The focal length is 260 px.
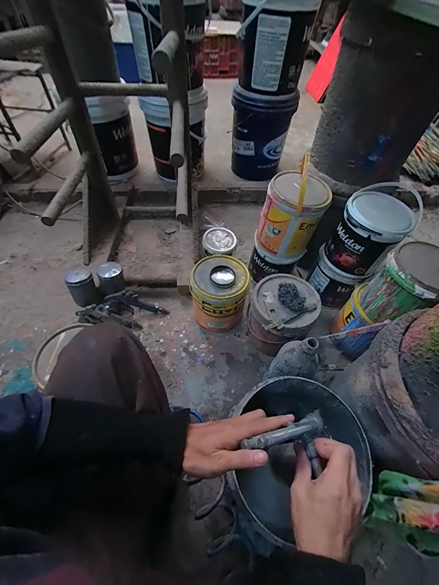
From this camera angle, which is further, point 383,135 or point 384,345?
point 383,135

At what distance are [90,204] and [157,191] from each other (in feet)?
1.43

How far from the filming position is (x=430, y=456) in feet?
1.26

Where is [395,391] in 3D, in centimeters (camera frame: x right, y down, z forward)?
(28.9, 16.4, 42.1)

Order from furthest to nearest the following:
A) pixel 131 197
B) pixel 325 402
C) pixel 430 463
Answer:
pixel 131 197, pixel 325 402, pixel 430 463

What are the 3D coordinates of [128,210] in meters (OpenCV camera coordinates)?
(-0.448, -0.404, 1.265)

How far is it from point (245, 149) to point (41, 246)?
3.634 ft

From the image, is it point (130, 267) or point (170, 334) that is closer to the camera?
point (170, 334)

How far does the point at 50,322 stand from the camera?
0.90 metres

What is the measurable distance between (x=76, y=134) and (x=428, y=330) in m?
1.16

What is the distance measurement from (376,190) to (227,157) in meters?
1.08

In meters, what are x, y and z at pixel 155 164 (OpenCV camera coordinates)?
(-0.382, -0.766, 1.534)

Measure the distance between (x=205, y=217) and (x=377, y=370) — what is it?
948 mm

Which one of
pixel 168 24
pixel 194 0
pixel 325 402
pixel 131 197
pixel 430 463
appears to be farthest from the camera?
pixel 131 197

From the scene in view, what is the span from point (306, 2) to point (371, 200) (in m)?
0.79

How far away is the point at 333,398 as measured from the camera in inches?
21.28

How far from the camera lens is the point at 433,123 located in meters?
1.69

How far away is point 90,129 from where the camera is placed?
881mm

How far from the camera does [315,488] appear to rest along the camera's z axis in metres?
0.29

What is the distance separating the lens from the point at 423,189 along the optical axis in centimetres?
139.3

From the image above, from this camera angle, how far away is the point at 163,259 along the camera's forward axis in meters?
1.09

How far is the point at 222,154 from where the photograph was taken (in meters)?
1.60
